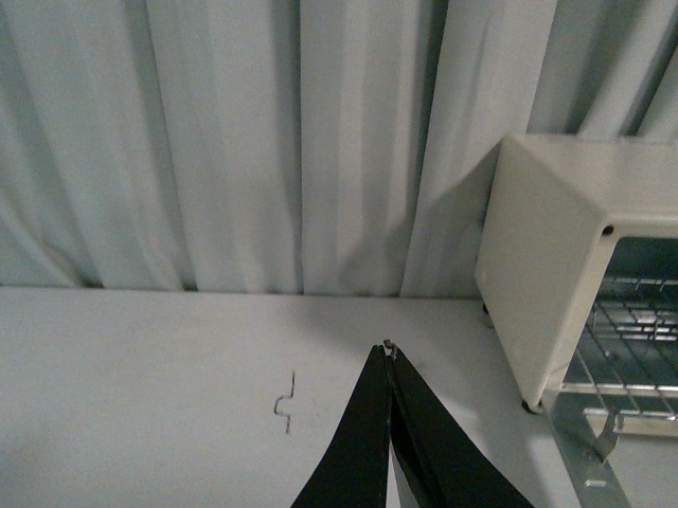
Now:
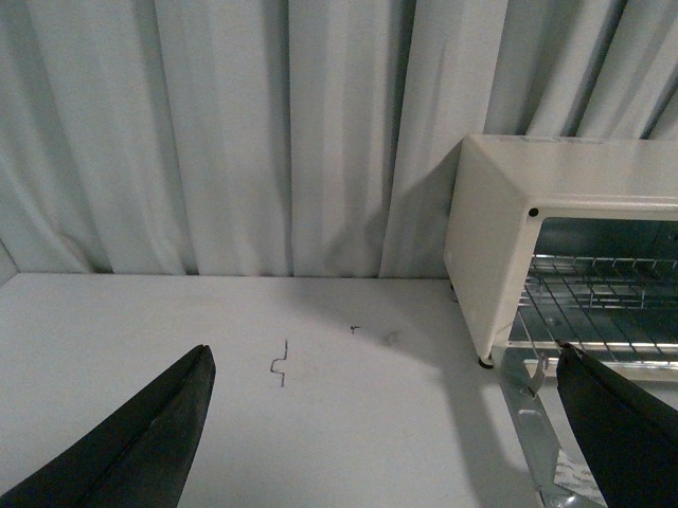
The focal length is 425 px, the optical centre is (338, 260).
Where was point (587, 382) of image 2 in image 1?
on the gripper
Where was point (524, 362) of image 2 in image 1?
[584, 412]
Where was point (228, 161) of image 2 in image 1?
[229, 165]
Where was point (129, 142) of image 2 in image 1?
[117, 143]
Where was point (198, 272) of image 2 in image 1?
[197, 288]
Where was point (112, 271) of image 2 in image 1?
[102, 286]
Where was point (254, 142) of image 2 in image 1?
[259, 143]
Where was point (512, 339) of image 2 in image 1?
[567, 381]
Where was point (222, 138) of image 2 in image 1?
[223, 138]
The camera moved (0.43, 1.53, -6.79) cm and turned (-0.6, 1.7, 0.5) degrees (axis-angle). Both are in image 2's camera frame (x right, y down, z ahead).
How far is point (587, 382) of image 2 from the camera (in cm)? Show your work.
Match in image 1: it moves with the camera, so can't triangulate
Depth ≈ 8.8 cm
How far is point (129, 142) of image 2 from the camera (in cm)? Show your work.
Match in image 1: (117, 143)
Lens distortion: small
Without the rotation = (117, 143) rotated by (0.6, -1.7, -0.5) degrees = (99, 138)
Disparity in x = 99 - 129 = -30 px
Pixels from centre = 99 - 338 = -239 px
Depth = (focal length · move right - pixels from centre · move ahead) / disparity = (425 · 0.43 - (-239) · (-6.79)) / (-30) = (182.75 - 1622.81) / (-30) = -1440.06 / (-30) = 48.0 cm
